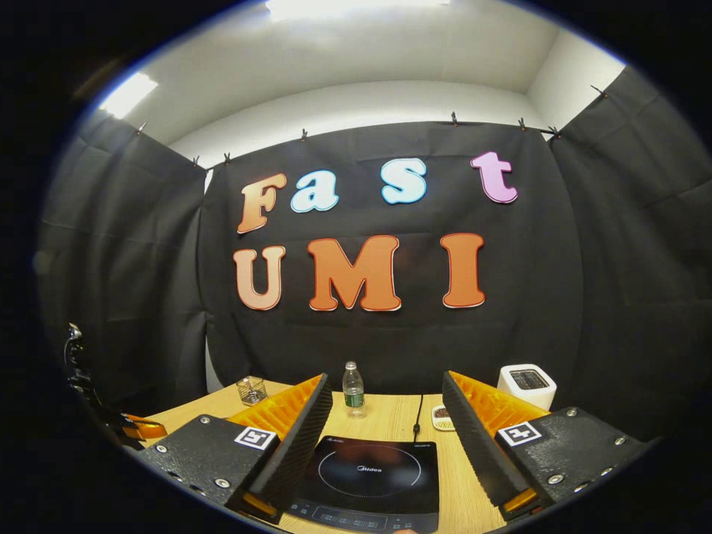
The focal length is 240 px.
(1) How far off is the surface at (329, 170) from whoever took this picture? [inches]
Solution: 38.3 in
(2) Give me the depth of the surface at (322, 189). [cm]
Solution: 95.9 cm
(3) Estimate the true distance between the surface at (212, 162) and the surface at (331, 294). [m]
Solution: 1.383 m
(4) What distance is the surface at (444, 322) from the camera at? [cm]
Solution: 74.6 cm
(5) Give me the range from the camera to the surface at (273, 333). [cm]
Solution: 92.0 cm
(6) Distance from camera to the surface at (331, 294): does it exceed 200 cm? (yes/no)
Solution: No
